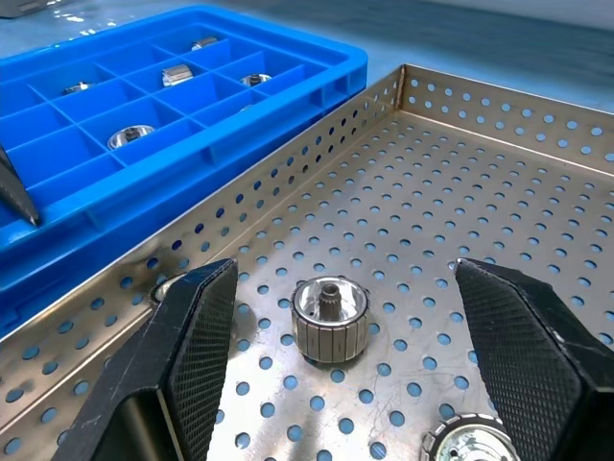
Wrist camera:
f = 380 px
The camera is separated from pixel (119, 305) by 18.4 cm.
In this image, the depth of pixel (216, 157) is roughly 21.0 cm.
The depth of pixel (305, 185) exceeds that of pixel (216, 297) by 18.1 cm.
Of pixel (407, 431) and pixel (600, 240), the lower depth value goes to pixel (407, 431).
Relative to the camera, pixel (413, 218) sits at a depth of 23.5 cm.
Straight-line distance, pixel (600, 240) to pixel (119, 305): 26.4 cm.
